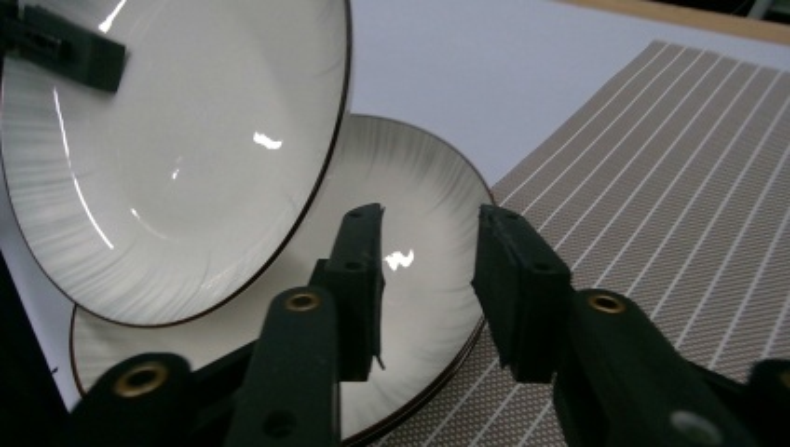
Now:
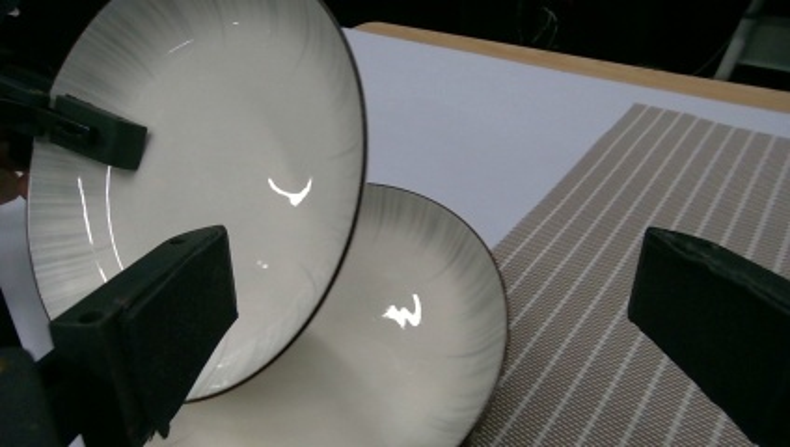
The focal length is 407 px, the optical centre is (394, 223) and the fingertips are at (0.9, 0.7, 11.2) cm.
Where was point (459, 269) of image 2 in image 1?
[453, 204]
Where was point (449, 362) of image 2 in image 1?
[438, 296]
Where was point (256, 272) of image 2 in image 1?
[238, 200]
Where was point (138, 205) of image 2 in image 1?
[119, 131]
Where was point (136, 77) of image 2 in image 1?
out of view
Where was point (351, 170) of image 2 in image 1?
[333, 88]
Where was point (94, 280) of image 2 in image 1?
[73, 207]
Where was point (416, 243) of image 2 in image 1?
[411, 177]
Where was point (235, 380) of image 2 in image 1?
[214, 302]
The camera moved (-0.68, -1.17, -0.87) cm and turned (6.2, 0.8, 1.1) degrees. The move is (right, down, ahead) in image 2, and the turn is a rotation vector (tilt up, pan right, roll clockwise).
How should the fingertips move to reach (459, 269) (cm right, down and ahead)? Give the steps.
Match in image 1: (453, 204)
Lens distortion: small
Without the rotation = (453, 204) rotated by (-6.2, -0.8, -1.1) degrees = (447, 247)
Disparity in y = 247 - 269 = -22 px
Pixels from centre = 247 - 223 = 24 px
Depth = (focal length * move down - pixels from centre * move ahead) / disparity = (407 * (-1.17) - 24 * (-0.87)) / (-22) = (-476.19 - (-20.88)) / (-22) = -455.31 / (-22) = 20.7 cm
Right of the camera = (x - centre x) * depth / focal length = (459 - 394) * 20.7 / 407 = 3.3 cm
Down from the camera = (y - centre y) * depth / focal length = (269 - 223) * 20.7 / 407 = 2.3 cm
From the fingertips = (right, down, depth) - fingertips = (3.3, 2.3, 20.7) - (0.9, 0.7, 11.2) = (2.4, 1.6, 9.5) cm
Between the fingers? no
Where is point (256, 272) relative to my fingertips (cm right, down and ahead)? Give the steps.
Match in image 1: (238, 200)
Lens distortion: small
Without the rotation = (238, 200) rotated by (-6.2, -0.8, -1.1) degrees = (231, 247)
Disparity in x = 231 - 256 = -25 px
Pixels from centre = 231 - 394 = -163 px
Depth = (focal length * move right - pixels from centre * move ahead) / disparity = (407 * (-0.68) - (-163) * (-0.87)) / (-25) = (-276.76 - 141.81) / (-25) = -418.57 / (-25) = 16.7 cm
Right of the camera = (x - centre x) * depth / focal length = (256 - 394) * 16.7 / 407 = -5.7 cm
Down from the camera = (y - centre y) * depth / focal length = (272 - 223) * 16.7 / 407 = 2.0 cm
From the fingertips = (right, down, depth) - fingertips = (-5.7, 2.0, 16.7) - (0.9, 0.7, 11.2) = (-6.6, 1.3, 5.5) cm
Between the fingers? no
